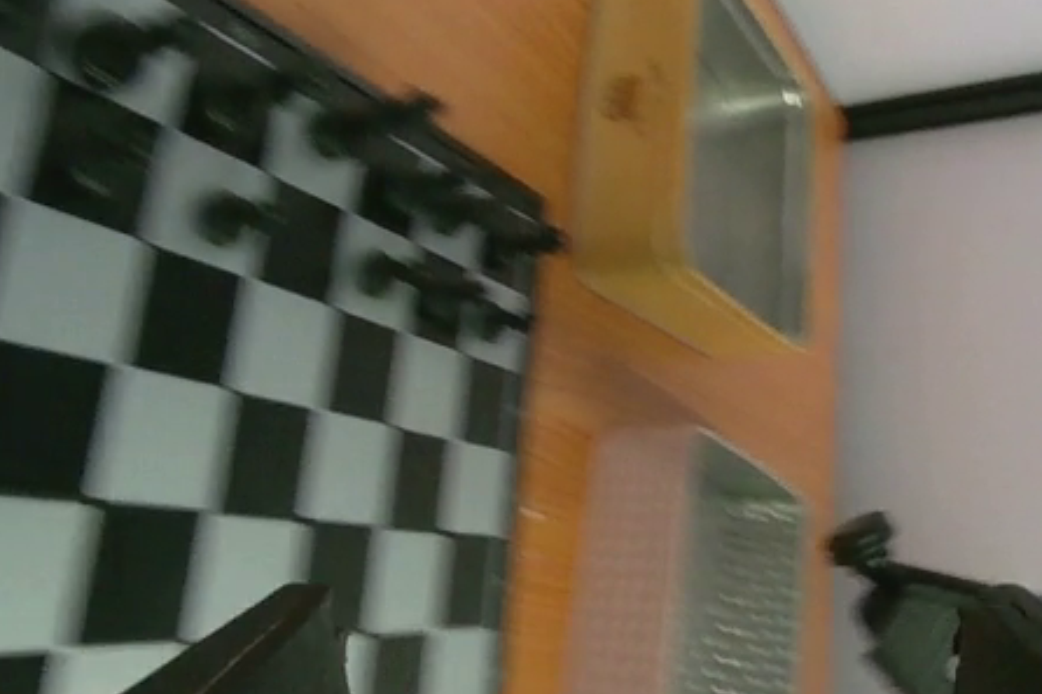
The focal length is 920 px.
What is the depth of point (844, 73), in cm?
87.7
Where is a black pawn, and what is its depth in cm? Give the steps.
Pixel: (115, 45)
Edge pixels: (111, 17), (143, 63)
Size in the image = sqrt((143 - 111)^2 + (63 - 17)^2) = 56 px
Actual size: about 1.2 cm
Distance = focal length * actual size / size in the image = 920 * 1.2 / 56 = 19.7 cm
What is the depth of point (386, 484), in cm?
29.3
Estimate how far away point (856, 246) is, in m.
0.90
